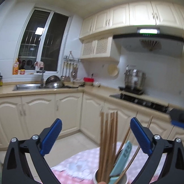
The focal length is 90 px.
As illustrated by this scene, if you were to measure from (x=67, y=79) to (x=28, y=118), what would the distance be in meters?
1.076

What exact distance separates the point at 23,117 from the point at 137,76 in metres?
1.414

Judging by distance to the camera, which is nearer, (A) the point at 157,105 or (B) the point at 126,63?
(A) the point at 157,105

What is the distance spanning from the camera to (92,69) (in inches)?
75.68

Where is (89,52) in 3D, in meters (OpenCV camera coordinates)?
(-0.050, -0.758, 1.539)

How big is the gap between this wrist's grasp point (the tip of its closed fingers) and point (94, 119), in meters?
1.088

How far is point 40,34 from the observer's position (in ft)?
3.697

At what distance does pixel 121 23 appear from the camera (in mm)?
892

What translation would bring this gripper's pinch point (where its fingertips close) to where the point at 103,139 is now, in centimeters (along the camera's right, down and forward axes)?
(1.7, 6.3, 3.7)

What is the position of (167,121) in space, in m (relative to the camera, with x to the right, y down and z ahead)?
(0.650, 0.252, 0.510)

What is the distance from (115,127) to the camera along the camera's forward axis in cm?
17.2

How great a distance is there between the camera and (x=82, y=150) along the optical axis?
1014 millimetres

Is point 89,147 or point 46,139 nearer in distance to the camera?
point 46,139

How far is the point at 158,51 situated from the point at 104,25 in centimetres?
93.4

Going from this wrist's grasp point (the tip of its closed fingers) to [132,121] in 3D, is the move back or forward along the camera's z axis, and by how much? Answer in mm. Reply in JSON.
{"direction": "back", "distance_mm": 25}

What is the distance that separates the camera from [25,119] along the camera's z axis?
0.747 metres

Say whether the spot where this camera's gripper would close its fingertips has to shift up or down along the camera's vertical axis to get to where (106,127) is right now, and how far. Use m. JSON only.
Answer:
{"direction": "down", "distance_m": 0.037}

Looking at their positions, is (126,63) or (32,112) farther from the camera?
(126,63)

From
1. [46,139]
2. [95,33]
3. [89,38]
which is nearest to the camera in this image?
[46,139]

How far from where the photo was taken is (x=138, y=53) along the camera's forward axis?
1.190 meters

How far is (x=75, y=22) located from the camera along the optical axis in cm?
141.1

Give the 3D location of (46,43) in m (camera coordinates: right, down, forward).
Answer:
(-0.852, -0.890, 1.268)

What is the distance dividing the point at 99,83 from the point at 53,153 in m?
1.475

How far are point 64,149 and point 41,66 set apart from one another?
1240 millimetres

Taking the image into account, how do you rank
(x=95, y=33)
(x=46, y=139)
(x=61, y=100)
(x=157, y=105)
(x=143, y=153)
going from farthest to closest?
(x=95, y=33) → (x=61, y=100) → (x=157, y=105) → (x=143, y=153) → (x=46, y=139)

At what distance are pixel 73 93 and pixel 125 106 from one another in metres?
0.703

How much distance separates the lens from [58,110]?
1064mm
